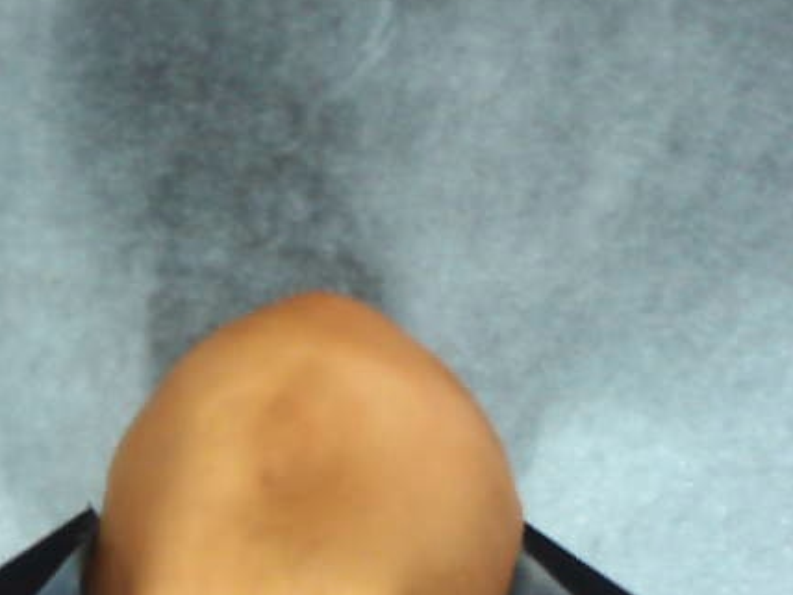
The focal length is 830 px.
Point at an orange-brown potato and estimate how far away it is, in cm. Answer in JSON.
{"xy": [302, 566], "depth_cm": 9.4}
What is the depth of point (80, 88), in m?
0.119
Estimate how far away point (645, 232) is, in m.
0.135
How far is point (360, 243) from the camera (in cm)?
13.3
